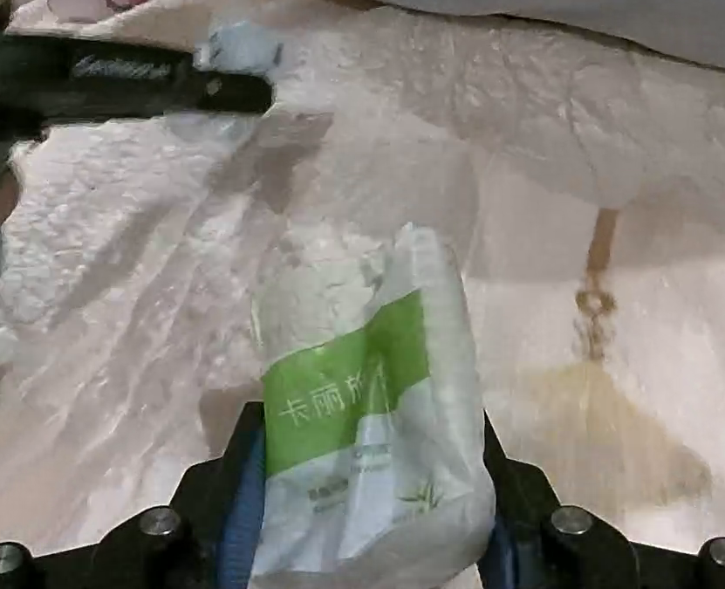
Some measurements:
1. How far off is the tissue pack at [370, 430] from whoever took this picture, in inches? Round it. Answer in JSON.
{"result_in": 4}
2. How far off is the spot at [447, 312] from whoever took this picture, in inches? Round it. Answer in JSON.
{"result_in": 4}
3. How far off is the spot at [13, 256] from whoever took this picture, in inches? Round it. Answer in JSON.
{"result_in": 10}
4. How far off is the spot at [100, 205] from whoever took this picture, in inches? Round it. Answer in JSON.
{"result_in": 10}
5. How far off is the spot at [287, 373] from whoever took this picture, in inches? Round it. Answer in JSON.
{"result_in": 4}
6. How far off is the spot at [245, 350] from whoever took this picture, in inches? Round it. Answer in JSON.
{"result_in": 7}
